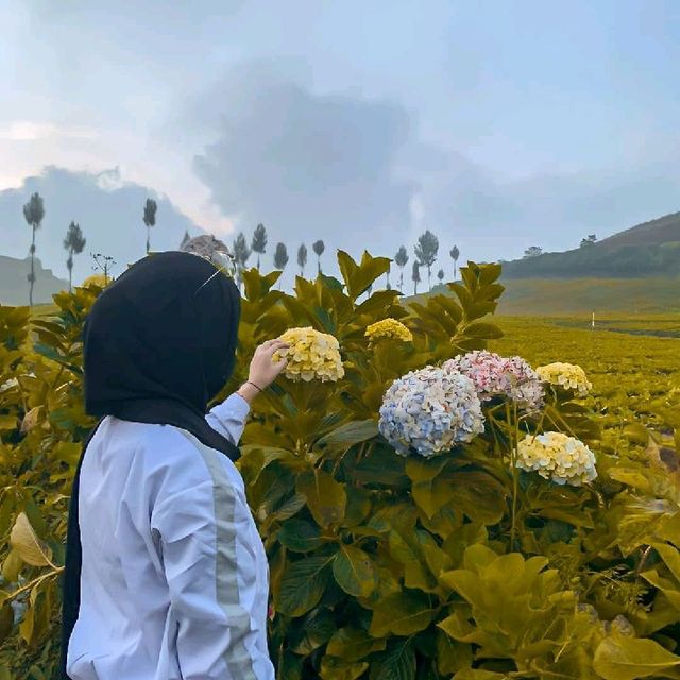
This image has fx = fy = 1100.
the yellow hydrangea flower @ [557, 458] z-depth ... 6.5 ft.
distance camera to the hijab fold @ [153, 367] ... 5.5 ft.
the spot at [445, 316] observed depth ... 8.8 ft.
camera depth of the hydrangea flower cluster @ [430, 411] ... 6.2 ft.
the spot at [525, 452] depth from viewpoint ... 6.5 ft.
depth reading for the spot at [476, 512] ... 6.4 ft.
Euclidean distance the hijab fold @ [153, 367] to the yellow hydrangea flower @ [557, 458] ... 2.5 ft.
the spot at [307, 539] distance to camera ... 6.5 ft.
